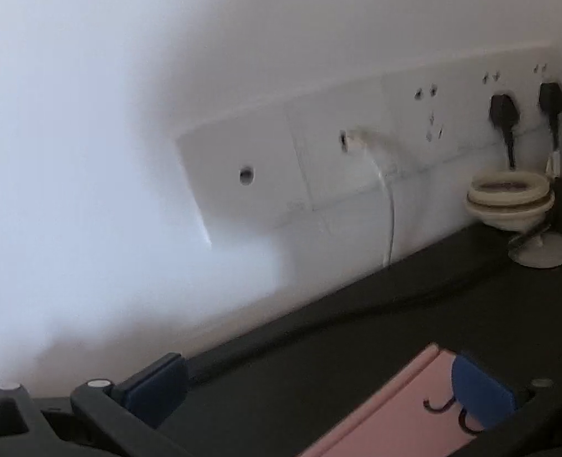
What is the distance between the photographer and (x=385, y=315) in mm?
288

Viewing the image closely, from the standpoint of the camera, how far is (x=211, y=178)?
0.991ft

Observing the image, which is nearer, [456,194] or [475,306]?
[475,306]

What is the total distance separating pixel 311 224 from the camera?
0.34m

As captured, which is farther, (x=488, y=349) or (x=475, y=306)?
(x=475, y=306)

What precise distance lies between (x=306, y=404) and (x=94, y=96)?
0.823ft

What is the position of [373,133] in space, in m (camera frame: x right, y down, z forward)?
(0.075, -0.079, 0.329)

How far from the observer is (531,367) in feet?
0.65

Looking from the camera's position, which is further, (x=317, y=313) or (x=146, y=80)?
(x=317, y=313)

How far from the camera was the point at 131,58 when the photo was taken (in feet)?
0.87

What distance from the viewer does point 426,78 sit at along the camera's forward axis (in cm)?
33.1

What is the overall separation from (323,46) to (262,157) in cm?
10.2

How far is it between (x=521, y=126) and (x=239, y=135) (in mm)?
293

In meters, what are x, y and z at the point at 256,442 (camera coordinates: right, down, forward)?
(-0.016, 0.122, 0.214)

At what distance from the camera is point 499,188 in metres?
0.34

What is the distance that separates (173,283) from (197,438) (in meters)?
0.13

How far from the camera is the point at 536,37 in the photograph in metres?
0.36
